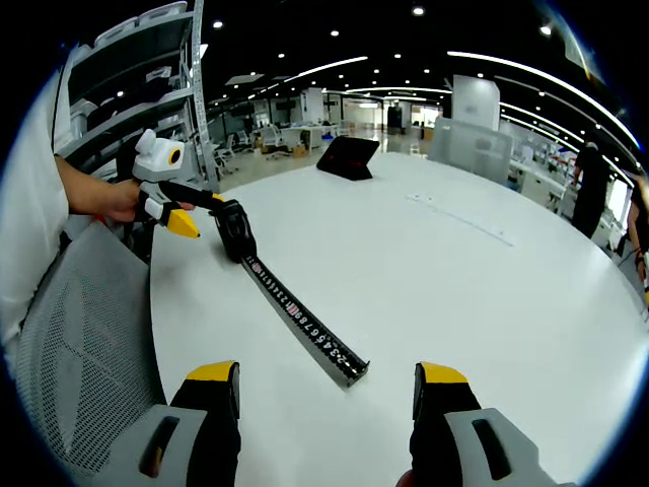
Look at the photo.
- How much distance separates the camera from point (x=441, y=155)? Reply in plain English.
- The range from the camera to point (x=441, y=155) is 933 mm.
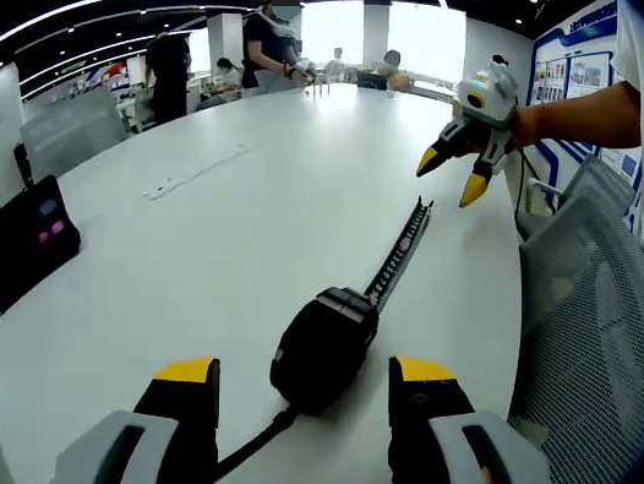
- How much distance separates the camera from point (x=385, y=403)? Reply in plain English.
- The range from the camera to point (x=385, y=403) is 179 mm.
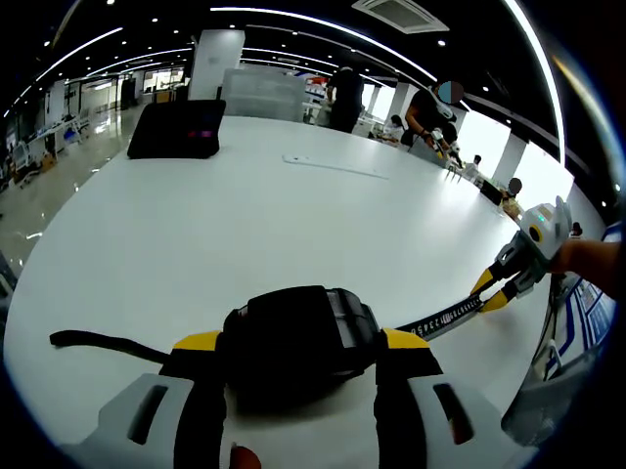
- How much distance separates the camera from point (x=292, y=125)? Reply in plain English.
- The range from the camera to point (x=292, y=125) is 842 mm.
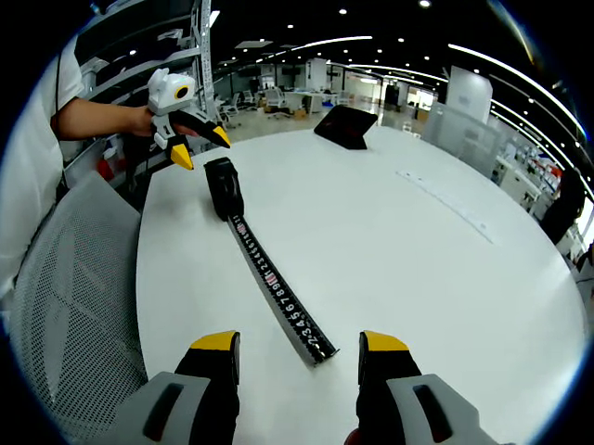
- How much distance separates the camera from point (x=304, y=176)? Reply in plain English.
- The range from the camera to point (x=304, y=176) is 387 mm.
